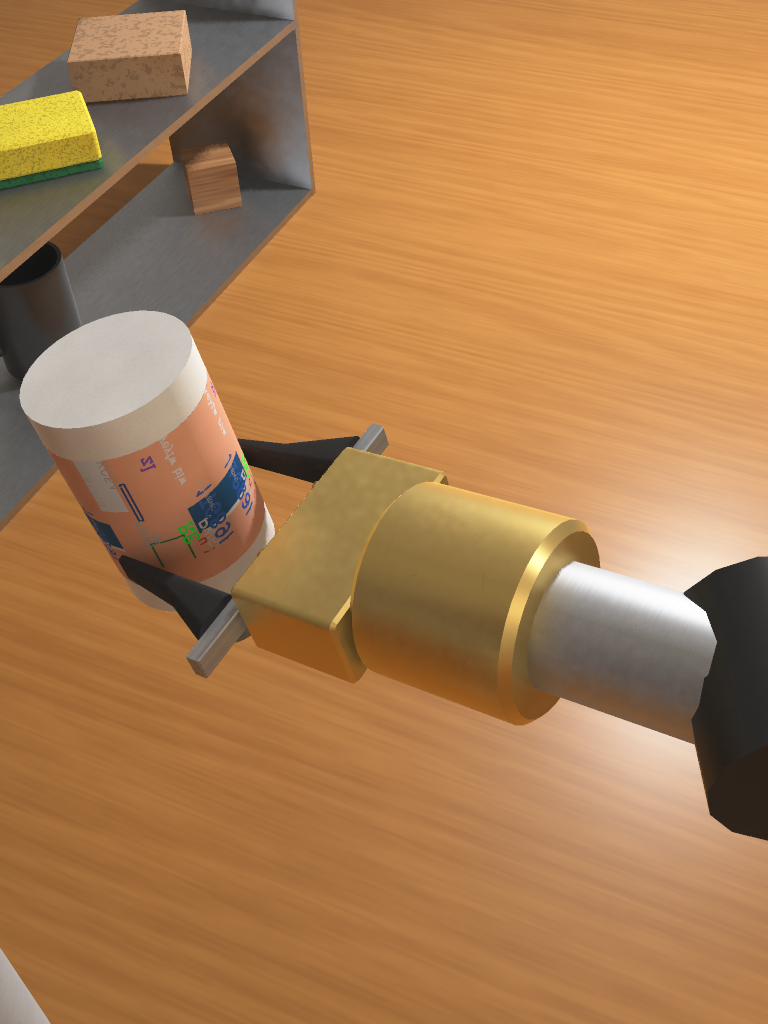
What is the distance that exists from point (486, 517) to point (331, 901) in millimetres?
326

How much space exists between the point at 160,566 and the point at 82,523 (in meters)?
0.407

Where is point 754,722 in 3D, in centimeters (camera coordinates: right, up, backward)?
(9.4, -5.3, -29.2)

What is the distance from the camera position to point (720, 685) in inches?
12.10

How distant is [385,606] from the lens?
13.87 inches

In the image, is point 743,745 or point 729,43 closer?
point 743,745

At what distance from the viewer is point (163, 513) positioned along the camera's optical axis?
0.401m

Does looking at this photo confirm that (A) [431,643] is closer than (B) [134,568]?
Yes

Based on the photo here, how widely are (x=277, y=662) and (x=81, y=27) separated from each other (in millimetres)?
541

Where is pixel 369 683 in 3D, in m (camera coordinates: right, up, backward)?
(-0.009, -0.104, -0.698)

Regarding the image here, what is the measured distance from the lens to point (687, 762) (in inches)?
25.57

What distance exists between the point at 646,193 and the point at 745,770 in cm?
87.1

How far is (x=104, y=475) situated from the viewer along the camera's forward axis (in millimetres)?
387

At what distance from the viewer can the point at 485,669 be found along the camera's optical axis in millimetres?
337

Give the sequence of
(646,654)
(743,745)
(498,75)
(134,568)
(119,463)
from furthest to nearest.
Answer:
1. (498,75)
2. (134,568)
3. (119,463)
4. (646,654)
5. (743,745)

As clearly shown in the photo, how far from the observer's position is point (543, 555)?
1.107 ft

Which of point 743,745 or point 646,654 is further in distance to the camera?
point 646,654

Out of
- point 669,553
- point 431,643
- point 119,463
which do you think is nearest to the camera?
point 431,643

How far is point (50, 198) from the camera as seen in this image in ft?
2.595

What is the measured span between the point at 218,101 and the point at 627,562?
0.607 meters

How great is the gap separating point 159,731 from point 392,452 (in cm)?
27.4

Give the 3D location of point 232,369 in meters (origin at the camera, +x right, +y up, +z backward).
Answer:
(-0.121, 0.113, -0.918)

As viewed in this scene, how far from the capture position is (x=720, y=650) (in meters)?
0.313
